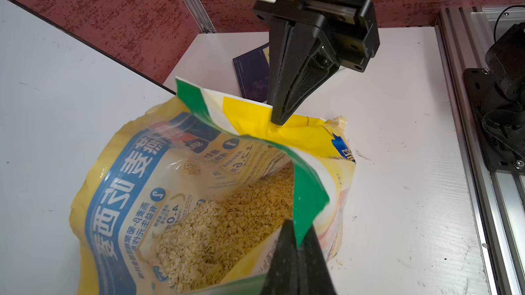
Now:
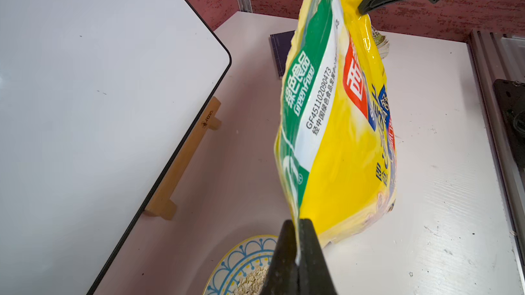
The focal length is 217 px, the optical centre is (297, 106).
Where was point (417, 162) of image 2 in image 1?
[387, 185]
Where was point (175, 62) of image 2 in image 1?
hidden
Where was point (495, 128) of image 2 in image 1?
[465, 129]
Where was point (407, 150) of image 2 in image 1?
[378, 173]
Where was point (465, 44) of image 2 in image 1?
[433, 28]
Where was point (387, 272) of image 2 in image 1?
out of view
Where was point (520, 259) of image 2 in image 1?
[491, 277]
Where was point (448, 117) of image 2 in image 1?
[418, 125]
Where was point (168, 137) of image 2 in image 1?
hidden
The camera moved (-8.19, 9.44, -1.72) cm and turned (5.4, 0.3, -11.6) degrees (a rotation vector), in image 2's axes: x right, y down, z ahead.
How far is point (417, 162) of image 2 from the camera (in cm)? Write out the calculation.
Match in image 1: (387, 185)
Lens distortion: small
Without the rotation = (387, 185) rotated by (-5.4, -0.3, 11.6) degrees = (369, 226)
Shift in y = 226 − 162 = 64 px
Pixels from centre = 226 − 106 = 120 px
Depth = (focal length × move down − pixels from centre × move ahead) / shift = (217 × 9.44 − 120 × (-1.72)) / 64 = (2048.48 − (-206.4)) / 64 = 2254.88 / 64 = 35.2 cm
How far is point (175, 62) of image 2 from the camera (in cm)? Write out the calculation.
Match in image 1: hidden, so can't triangulate
Depth by eye ≈ 35.7 cm
